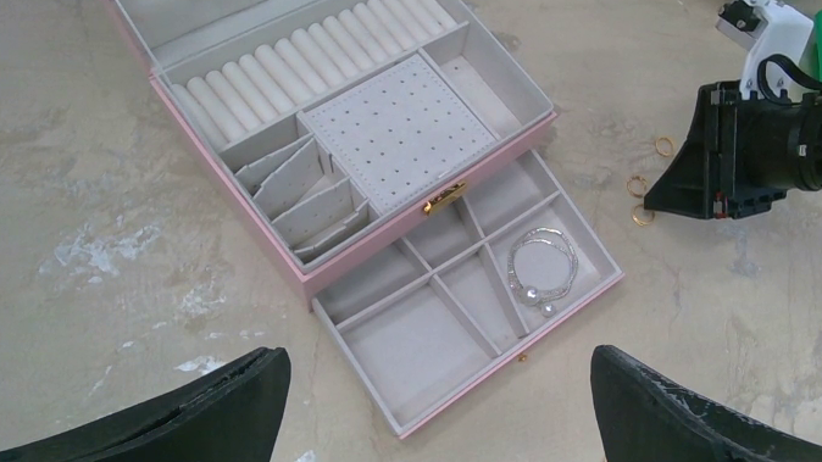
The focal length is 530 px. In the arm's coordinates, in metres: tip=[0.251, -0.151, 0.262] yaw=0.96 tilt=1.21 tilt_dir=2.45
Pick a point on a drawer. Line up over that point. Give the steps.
Drawer: at (429, 322)
Where the gripper would land: (377, 427)
Error right in the picture: about 0.035 m
Error up in the picture: about 0.078 m
Picture right, in the arm's axes = (cos(yaw), sin(yaw)) = (cos(0.96), sin(0.96)) = (0.574, 0.819)
Picture up, in the arm's axes = (-sin(yaw), cos(yaw)) = (-0.819, 0.574)
Move = error right * picture right + error up * picture up = 0.035 * (0.574, 0.819) + 0.078 * (-0.819, 0.574) = (-0.044, 0.073) m
New position = tip + move = (0.251, -0.151) + (-0.044, 0.073) = (0.207, -0.078) m
Length of the move = sqrt((-0.044)^2 + 0.073^2) = 0.085 m
Lined up before moving (within 0.02 m)? 0.085 >= 0.02, so no
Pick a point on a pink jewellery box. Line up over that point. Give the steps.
Pink jewellery box: at (359, 106)
Where the gripper would land: (377, 427)
Error right in the picture: about -0.032 m
Error up in the picture: about 0.211 m
Picture right, in the arm's axes = (cos(yaw), sin(yaw)) = (cos(0.96), sin(0.96)) = (0.574, 0.819)
Picture up, in the arm's axes = (-sin(yaw), cos(yaw)) = (-0.819, 0.574)
Move = error right * picture right + error up * picture up = -0.032 * (0.574, 0.819) + 0.211 * (-0.819, 0.574) = (-0.191, 0.095) m
New position = tip + move = (0.251, -0.151) + (-0.191, 0.095) = (0.060, -0.056) m
Length of the move = sqrt((-0.191)^2 + 0.095^2) = 0.213 m
Lined up before moving (within 0.02 m)? 0.213 >= 0.02, so no
